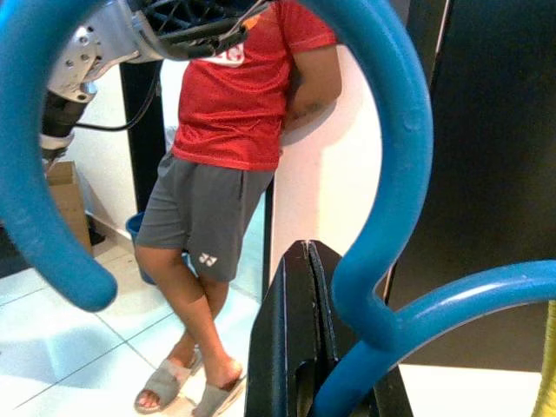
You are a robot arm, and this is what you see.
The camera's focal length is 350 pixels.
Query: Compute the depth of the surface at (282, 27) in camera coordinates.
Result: 74.0 centimeters
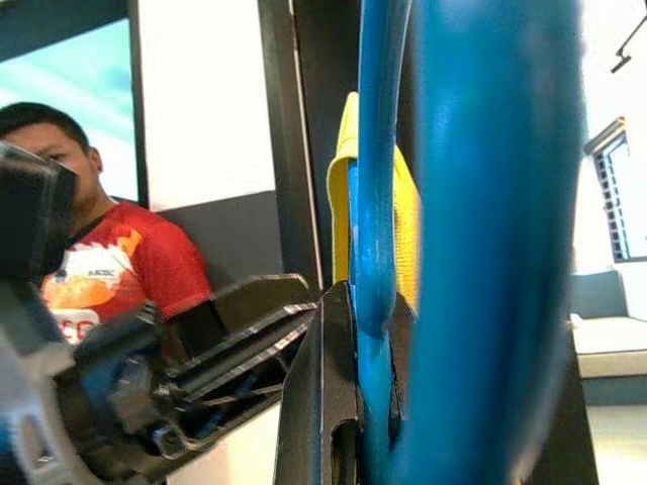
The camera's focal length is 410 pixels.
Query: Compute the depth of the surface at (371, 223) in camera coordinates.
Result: 7.1 centimeters
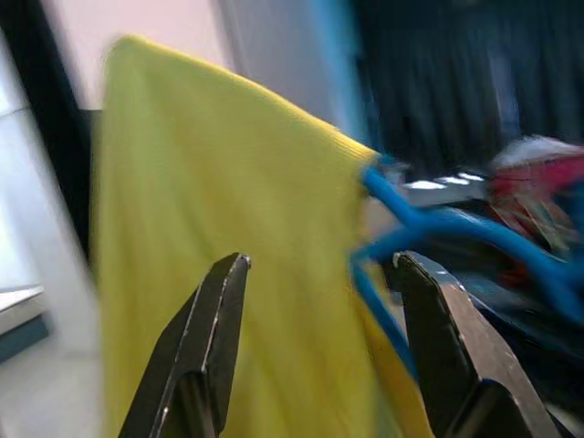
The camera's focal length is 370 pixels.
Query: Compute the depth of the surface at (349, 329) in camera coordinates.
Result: 11.0 centimeters
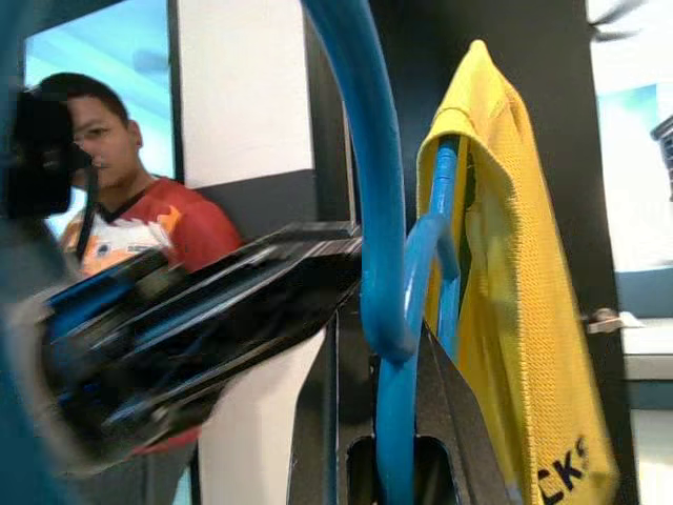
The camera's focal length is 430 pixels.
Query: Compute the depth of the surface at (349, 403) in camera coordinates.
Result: 6.9 centimeters
